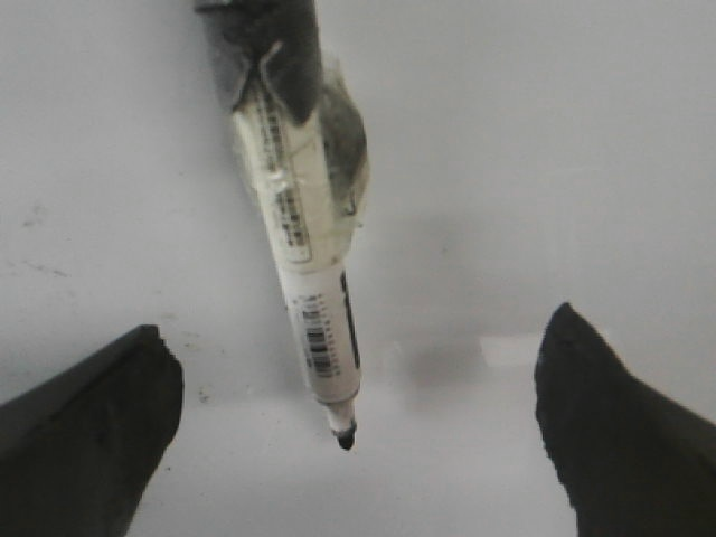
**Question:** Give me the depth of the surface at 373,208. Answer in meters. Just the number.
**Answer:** 0.13

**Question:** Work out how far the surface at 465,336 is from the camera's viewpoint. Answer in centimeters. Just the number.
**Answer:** 15

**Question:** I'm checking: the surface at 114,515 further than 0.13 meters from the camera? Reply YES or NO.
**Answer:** NO

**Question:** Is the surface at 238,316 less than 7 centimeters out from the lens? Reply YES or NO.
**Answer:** NO

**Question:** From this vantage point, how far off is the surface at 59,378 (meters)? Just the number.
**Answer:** 0.08

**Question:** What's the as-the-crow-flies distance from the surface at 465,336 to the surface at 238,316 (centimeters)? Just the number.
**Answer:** 6

